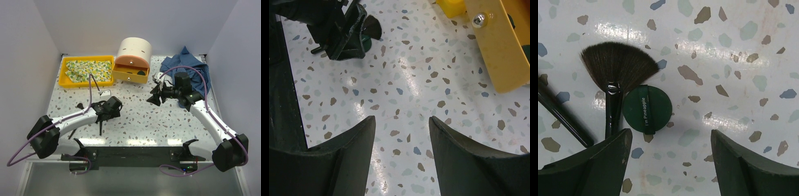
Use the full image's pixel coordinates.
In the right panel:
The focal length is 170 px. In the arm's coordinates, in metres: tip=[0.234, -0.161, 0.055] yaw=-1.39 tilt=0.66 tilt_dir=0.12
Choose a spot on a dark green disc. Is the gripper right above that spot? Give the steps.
Dark green disc: pixel (647, 109)
Where the gripper would land: (670, 120)
Offset right in the image ≈ -0.025 m
Offset up in the image ≈ 0.016 m
Image right, in the arm's axes = (cos(yaw), sin(yaw)) = (cos(-1.39), sin(-1.39)) = (0.180, -0.984)
Image up, in the arm's axes = (-sin(yaw), cos(yaw)) = (0.984, 0.180)
Move = offset right * image right + offset up * image up = -0.025 * (0.180, -0.984) + 0.016 * (0.984, 0.180) = (0.011, 0.027) m
Goal = tip + move = (0.234, -0.161) + (0.011, 0.027) = (0.245, -0.134) m
Distance to move = sqrt(0.011^2 + 0.027^2) = 0.029 m
Lined up (within 0.02 m)? 0.029 >= 0.02, so no
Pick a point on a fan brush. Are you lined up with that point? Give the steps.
Fan brush: pixel (616, 74)
Where the gripper would land: (670, 120)
Offset right in the image ≈ -0.054 m
Offset up in the image ≈ 0.051 m
Image right, in the arm's axes = (cos(yaw), sin(yaw)) = (cos(-1.39), sin(-1.39)) = (0.180, -0.984)
Image up, in the arm's axes = (-sin(yaw), cos(yaw)) = (0.984, 0.180)
Move = offset right * image right + offset up * image up = -0.054 * (0.180, -0.984) + 0.051 * (0.984, 0.180) = (0.040, 0.062) m
Goal = tip + move = (0.234, -0.161) + (0.040, 0.062) = (0.274, -0.099) m
Distance to move = sqrt(0.040^2 + 0.062^2) = 0.074 m
Lined up (within 0.02 m)? 0.074 >= 0.02, so no
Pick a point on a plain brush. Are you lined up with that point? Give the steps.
Plain brush: pixel (564, 117)
Where the gripper would land: (670, 120)
Offset right in the image ≈ -0.111 m
Offset up in the image ≈ 0.006 m
Image right, in the arm's axes = (cos(yaw), sin(yaw)) = (cos(-1.39), sin(-1.39)) = (0.180, -0.984)
Image up, in the arm's axes = (-sin(yaw), cos(yaw)) = (0.984, 0.180)
Move = offset right * image right + offset up * image up = -0.111 * (0.180, -0.984) + 0.006 * (0.984, 0.180) = (-0.014, 0.110) m
Goal = tip + move = (0.234, -0.161) + (-0.014, 0.110) = (0.220, -0.051) m
Distance to move = sqrt((-0.014)^2 + 0.110^2) = 0.111 m
Lined up (within 0.02 m)? 0.111 >= 0.02, so no
